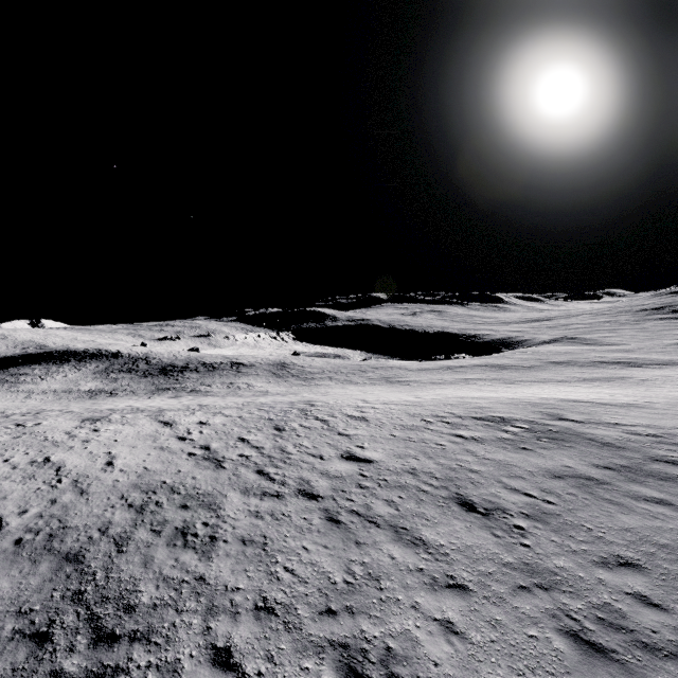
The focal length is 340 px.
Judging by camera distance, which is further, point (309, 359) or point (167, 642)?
point (309, 359)

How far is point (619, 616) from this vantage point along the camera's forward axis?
652 cm

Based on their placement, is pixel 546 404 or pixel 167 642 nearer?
pixel 167 642

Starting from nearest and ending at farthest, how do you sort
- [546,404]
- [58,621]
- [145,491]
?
[58,621]
[145,491]
[546,404]

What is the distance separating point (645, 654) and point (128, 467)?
15199 millimetres

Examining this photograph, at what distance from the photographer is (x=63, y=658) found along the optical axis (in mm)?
6008

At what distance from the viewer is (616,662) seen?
5.69m

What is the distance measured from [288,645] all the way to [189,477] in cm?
755

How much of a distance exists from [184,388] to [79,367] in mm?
34960

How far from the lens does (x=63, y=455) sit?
1441cm

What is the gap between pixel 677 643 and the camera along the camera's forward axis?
19.6 feet

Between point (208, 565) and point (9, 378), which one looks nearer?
point (208, 565)

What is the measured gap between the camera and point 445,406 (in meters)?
22.7

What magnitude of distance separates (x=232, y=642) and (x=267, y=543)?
2.57m

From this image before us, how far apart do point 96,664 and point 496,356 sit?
244 ft

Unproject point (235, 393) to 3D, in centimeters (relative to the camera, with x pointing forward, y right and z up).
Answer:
(4269, -1301, -687)

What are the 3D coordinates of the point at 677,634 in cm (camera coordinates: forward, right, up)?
(613, 612, -533)

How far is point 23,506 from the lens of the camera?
10453mm

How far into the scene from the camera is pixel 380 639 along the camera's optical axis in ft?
20.4

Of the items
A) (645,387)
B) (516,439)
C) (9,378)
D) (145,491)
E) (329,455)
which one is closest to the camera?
(145,491)

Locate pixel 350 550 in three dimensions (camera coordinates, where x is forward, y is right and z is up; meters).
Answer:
(8.50, 0.28, -5.30)

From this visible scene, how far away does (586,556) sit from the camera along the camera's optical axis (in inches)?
317

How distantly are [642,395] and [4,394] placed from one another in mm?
73798
